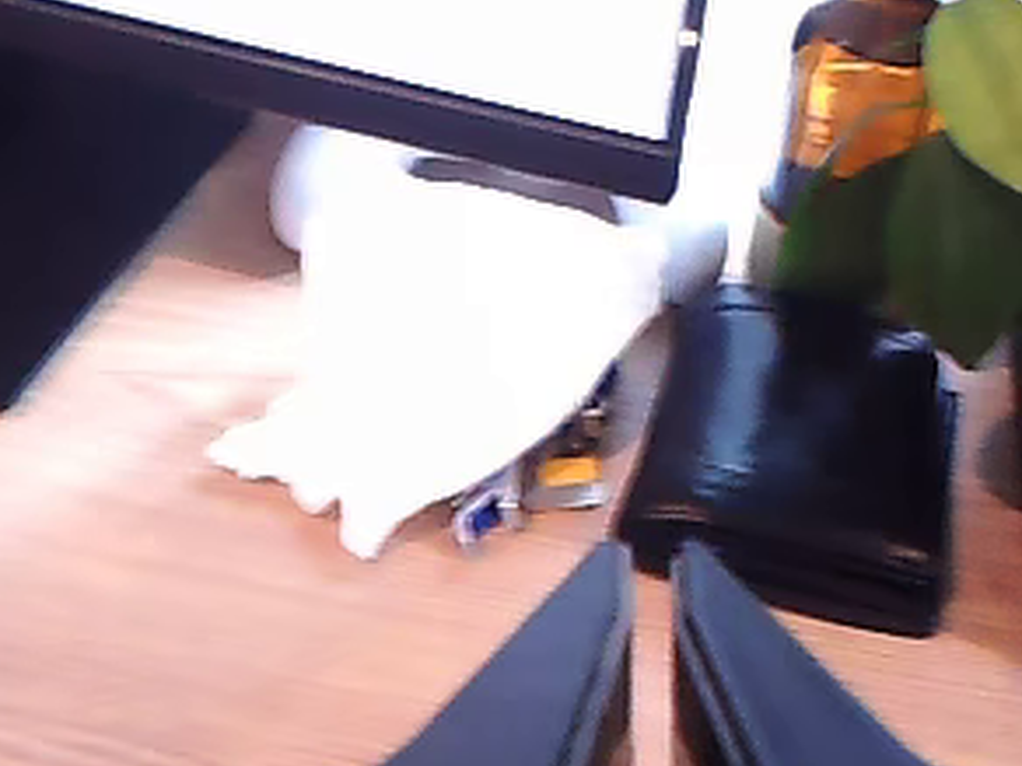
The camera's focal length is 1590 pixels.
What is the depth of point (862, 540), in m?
0.45
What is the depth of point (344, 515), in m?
0.46
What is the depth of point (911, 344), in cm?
51.0
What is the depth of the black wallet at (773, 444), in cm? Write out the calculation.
Physical span ≈ 8.8 cm
Opposite edges: (654, 413), (945, 489)
Apparent span = sqrt((945 - 654)^2 + (489 - 413)^2) = 301 px
Depth = focal length * physical span / apparent span = 1590 * 8.8 / 301 = 46.5 cm
